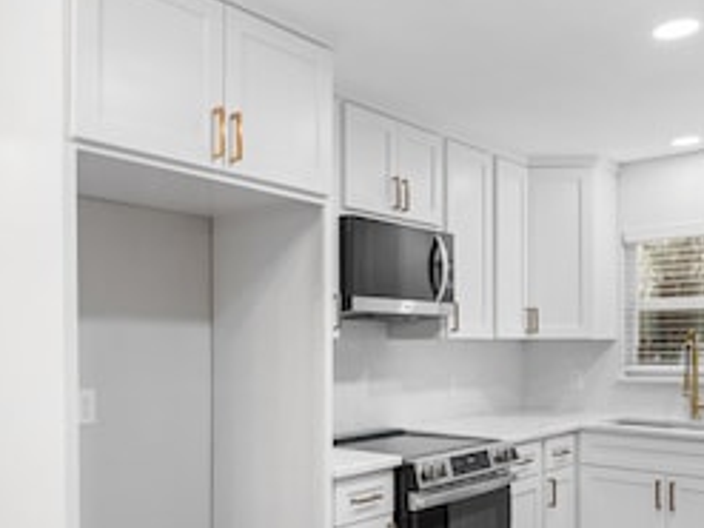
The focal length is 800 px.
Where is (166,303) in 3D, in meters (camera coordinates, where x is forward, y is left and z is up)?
(3.09, 0.73, -0.16)

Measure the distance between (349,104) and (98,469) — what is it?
6.03ft

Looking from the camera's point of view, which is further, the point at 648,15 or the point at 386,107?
the point at 386,107

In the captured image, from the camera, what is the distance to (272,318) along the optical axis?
3.01 meters

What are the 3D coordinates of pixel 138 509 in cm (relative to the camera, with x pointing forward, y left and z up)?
(290, 81, -93)

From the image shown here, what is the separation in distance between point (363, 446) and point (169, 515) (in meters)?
0.93

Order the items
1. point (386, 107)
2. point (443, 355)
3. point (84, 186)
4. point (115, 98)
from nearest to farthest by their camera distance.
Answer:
point (115, 98) < point (84, 186) < point (386, 107) < point (443, 355)

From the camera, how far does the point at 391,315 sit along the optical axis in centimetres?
343

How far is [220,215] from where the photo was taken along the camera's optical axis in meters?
3.19

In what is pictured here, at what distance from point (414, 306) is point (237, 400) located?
2.97 feet

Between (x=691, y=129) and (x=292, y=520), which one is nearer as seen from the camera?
(x=292, y=520)

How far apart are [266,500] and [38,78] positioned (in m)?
1.70

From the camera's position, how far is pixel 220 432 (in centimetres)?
316

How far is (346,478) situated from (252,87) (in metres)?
1.40

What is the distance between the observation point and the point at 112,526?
111 inches

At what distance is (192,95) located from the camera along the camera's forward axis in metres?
2.38

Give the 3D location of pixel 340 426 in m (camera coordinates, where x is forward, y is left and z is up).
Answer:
(3.81, 0.07, -0.79)

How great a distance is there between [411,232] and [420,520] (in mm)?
1263

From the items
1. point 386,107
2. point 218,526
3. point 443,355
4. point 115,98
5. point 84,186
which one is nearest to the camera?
point 115,98

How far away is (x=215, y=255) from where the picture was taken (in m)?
3.26

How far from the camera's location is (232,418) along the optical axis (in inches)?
123

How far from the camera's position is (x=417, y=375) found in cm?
439

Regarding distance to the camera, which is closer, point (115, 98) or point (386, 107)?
point (115, 98)
